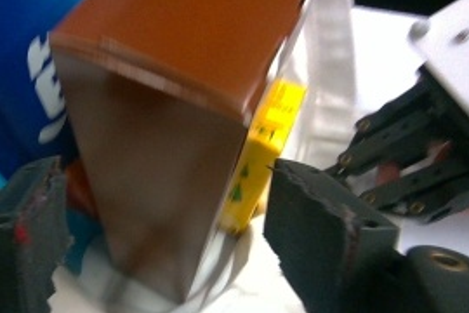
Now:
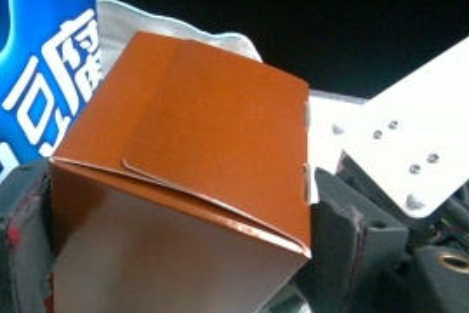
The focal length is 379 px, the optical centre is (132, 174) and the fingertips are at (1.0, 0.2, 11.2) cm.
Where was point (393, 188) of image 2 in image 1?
[468, 94]
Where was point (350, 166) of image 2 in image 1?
[427, 72]
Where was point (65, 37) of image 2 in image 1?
out of view
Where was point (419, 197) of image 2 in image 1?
out of view
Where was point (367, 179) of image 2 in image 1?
[440, 85]
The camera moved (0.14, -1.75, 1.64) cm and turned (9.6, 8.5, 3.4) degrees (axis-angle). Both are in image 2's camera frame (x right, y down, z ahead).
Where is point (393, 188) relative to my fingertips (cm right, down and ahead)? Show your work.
Match in image 1: (468, 94)
Lens distortion: small
Corrected for the turn = (468, 94) rotated by (-9.6, -8.5, -3.4) degrees = (370, 148)
Disparity in y = 148 - 188 = -40 px
Pixels from centre = 148 - 174 = -26 px
Depth = (focal length * move down - pixels from centre * move ahead) / disparity = (379 * (-1.75) - (-26) * 1.64) / (-40) = (-663.25 - (-42.64)) / (-40) = -620.61 / (-40) = 15.5 cm
Right of the camera = (x - centre x) * depth / focal length = (393 - 132) * 15.5 / 379 = 10.7 cm
Down from the camera = (y - centre y) * depth / focal length = (188 - 174) * 15.5 / 379 = 0.6 cm
Offset = (right, down, depth) - fingertips = (10.7, 0.6, 15.5) - (1.0, 0.2, 11.2) = (9.7, 0.4, 4.3) cm
Is that point where the fingertips would close? no
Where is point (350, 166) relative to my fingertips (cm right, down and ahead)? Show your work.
Match in image 1: (427, 72)
Lens distortion: small
Corrected for the turn = (427, 72) rotated by (-9.6, -8.5, -3.4) degrees = (334, 130)
Disparity in y = 130 - 166 = -36 px
Pixels from centre = 130 - 174 = -44 px
Depth = (focal length * move down - pixels from centre * move ahead) / disparity = (379 * (-1.75) - (-44) * 1.64) / (-36) = (-663.25 - (-72.16)) / (-36) = -591.09 / (-36) = 16.4 cm
Right of the camera = (x - centre x) * depth / focal length = (350 - 132) * 16.4 / 379 = 9.4 cm
Down from the camera = (y - centre y) * depth / focal length = (166 - 174) * 16.4 / 379 = -0.3 cm
Offset = (right, down, depth) - fingertips = (9.4, -0.3, 16.4) - (1.0, 0.2, 11.2) = (8.4, -0.5, 5.2) cm
Is that point where the fingertips would close? no
